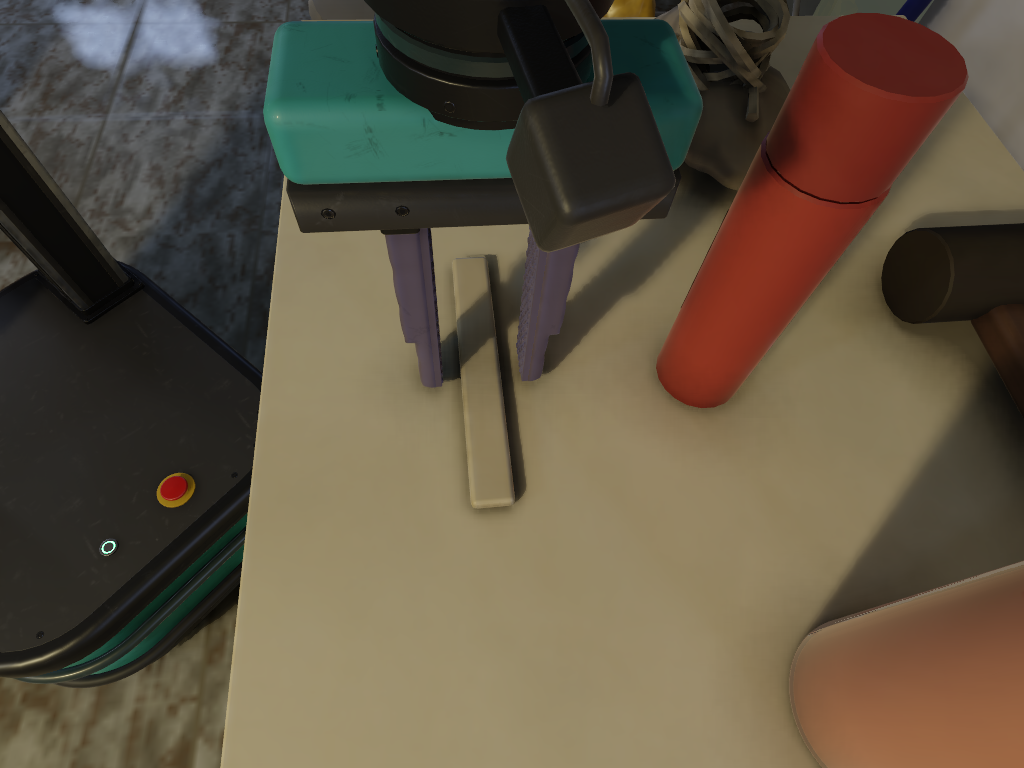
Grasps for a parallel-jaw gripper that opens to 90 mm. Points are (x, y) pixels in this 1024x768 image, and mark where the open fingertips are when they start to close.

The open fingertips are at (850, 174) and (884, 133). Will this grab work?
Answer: No

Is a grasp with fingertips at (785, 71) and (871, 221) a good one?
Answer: Yes

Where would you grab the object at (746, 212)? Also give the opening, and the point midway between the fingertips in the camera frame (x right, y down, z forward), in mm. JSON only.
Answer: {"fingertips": [[749, 100], [937, 181]], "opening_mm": 68, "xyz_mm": [114, -85, 210]}

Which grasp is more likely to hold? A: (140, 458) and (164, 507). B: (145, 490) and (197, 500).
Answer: B

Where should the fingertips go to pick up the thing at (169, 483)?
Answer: [[151, 510], [198, 469]]

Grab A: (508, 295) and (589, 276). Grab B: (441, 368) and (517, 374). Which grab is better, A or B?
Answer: B

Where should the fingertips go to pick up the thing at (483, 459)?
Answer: [[440, 374], [518, 369]]

